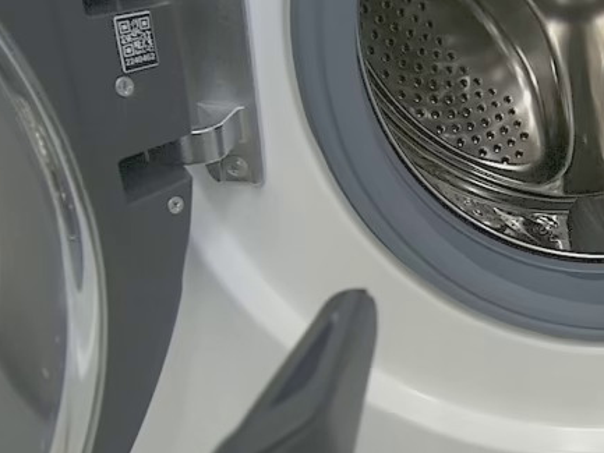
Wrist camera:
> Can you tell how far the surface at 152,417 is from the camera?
Maybe 45.4 cm.
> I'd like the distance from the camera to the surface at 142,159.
31.7 cm from the camera.
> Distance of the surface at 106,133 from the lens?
About 28.3 cm.
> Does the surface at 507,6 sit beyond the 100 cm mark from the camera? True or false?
False
